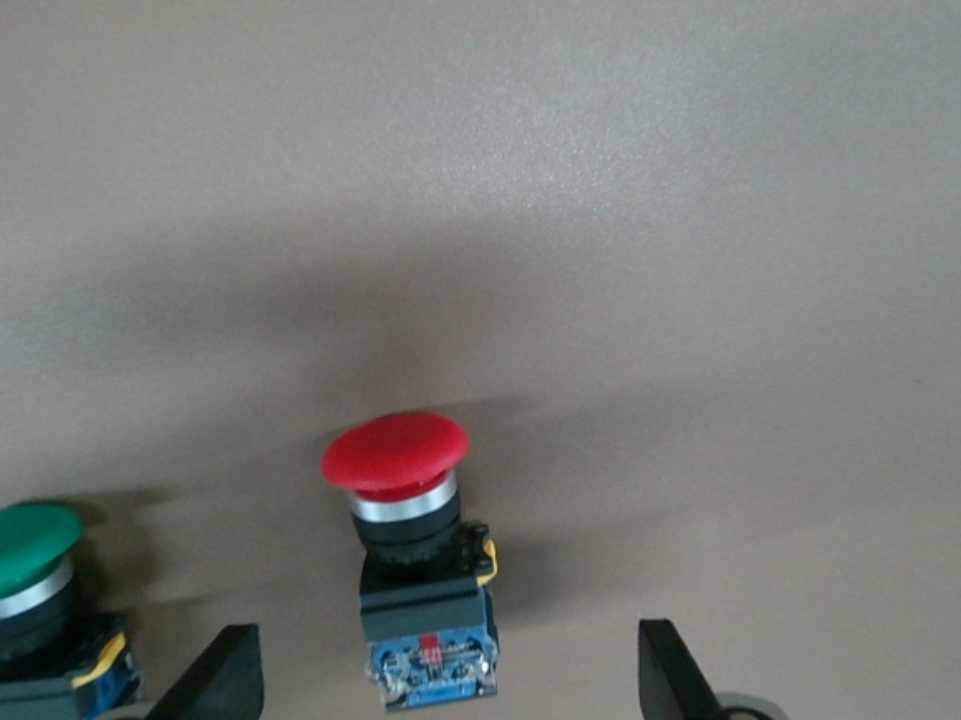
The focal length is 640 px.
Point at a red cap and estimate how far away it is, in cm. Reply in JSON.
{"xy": [398, 456], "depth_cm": 16.7}
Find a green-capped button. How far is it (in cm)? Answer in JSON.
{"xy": [12, 547], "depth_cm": 17.1}
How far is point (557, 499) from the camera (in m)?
0.198
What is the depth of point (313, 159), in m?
0.167
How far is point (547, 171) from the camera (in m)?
0.172
